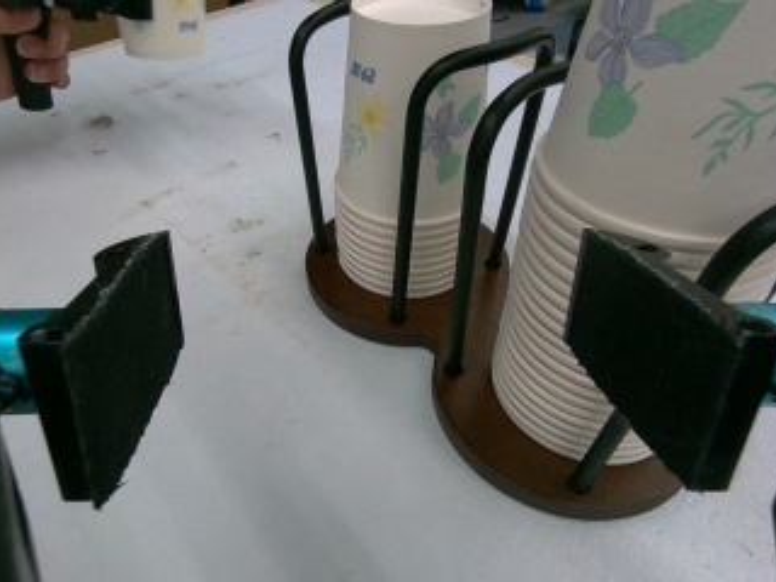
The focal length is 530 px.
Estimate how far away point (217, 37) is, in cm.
59.1
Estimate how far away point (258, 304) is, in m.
0.28
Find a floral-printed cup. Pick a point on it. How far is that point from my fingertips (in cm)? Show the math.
Where the fingertips would meet: pixel (373, 321), depth ~ 11.2 cm
Floral-printed cup: pixel (166, 37), depth ~ 34.0 cm
Ahead = object depth - fingertip depth = 34.0 - 11.2 = 22.8 cm
Right of the fingertips ~ -11.6 cm
Down from the fingertips ~ -17.1 cm
Distance = sqrt(ahead**2 + right**2 + down**2) = sqrt(22.8**2 + (-11.6)**2 + (-17.1)**2) = 30.8 cm
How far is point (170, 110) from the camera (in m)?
0.46
